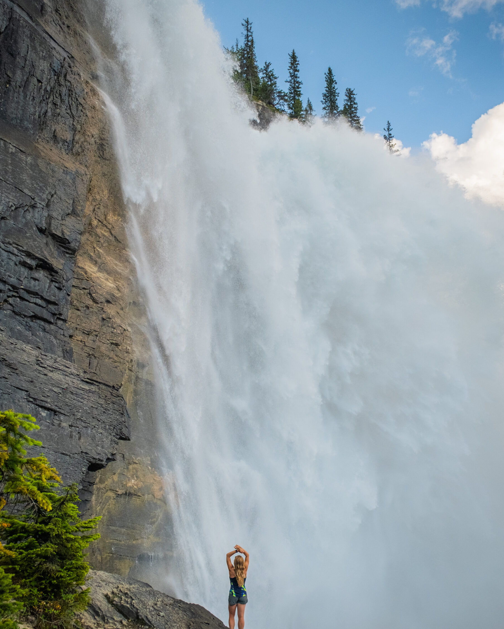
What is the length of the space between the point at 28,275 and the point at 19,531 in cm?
639

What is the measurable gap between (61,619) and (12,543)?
1171 millimetres

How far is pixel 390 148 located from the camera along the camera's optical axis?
45.7 meters

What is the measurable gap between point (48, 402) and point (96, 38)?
534 inches

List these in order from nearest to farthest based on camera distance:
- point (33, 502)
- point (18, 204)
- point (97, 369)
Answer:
1. point (33, 502)
2. point (18, 204)
3. point (97, 369)

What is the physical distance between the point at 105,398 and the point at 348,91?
141 ft

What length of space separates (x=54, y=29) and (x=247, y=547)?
16645 mm

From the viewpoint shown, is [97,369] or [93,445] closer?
[93,445]

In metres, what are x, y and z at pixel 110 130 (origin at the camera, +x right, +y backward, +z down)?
(-4.58, -14.36, -5.97)

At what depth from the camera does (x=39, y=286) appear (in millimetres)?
9672

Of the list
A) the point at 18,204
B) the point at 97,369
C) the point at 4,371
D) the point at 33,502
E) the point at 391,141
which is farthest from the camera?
the point at 391,141

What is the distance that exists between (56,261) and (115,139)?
6262 mm

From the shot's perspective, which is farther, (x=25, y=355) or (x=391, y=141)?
(x=391, y=141)

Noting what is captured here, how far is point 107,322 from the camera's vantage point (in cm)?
1235

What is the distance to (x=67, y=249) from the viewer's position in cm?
1072

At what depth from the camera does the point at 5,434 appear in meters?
3.56

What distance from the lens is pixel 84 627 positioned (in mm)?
5562

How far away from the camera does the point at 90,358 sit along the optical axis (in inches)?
449

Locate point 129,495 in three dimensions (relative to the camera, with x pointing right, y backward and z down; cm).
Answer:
(-334, -1239, 493)

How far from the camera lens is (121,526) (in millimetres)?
11892

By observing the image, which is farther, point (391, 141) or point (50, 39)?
point (391, 141)

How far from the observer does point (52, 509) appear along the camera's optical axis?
4.37 meters

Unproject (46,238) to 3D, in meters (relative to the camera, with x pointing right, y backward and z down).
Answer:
(-4.70, -10.21, -1.75)
